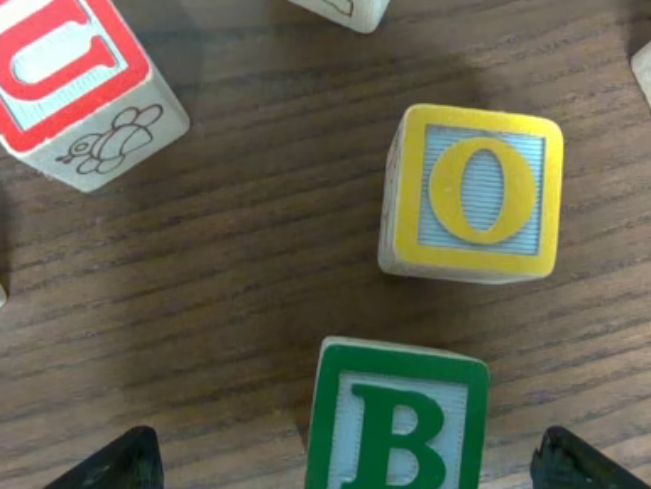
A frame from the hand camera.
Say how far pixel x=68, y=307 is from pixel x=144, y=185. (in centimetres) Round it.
3
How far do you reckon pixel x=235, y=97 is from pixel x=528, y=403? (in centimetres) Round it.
10
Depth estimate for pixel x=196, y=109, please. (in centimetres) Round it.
13
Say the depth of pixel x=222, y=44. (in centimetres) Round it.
14
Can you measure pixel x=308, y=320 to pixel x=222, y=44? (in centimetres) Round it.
7
